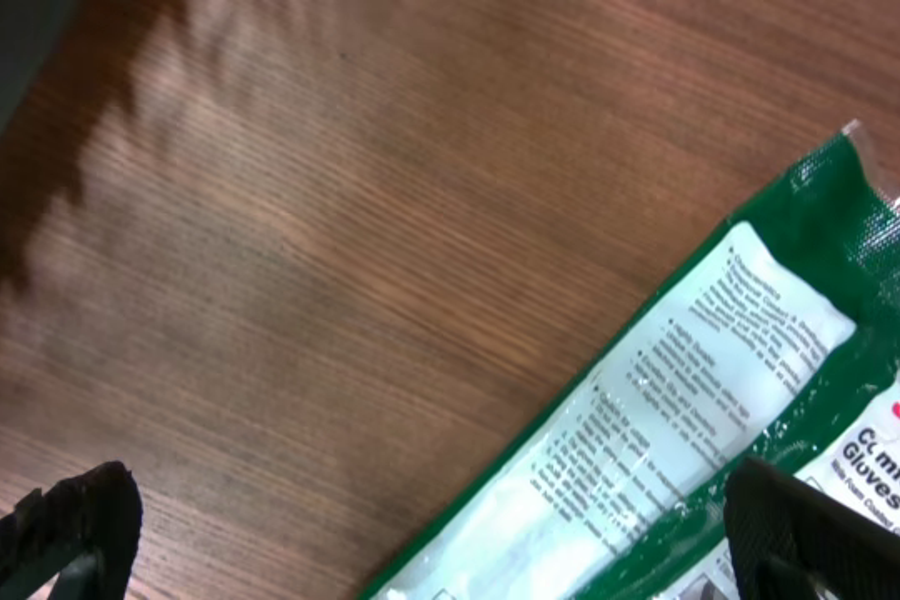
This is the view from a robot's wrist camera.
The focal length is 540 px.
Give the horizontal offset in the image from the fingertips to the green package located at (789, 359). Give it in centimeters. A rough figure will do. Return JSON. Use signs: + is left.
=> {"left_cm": -11}
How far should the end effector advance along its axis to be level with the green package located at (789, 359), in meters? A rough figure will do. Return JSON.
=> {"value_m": 0.08}
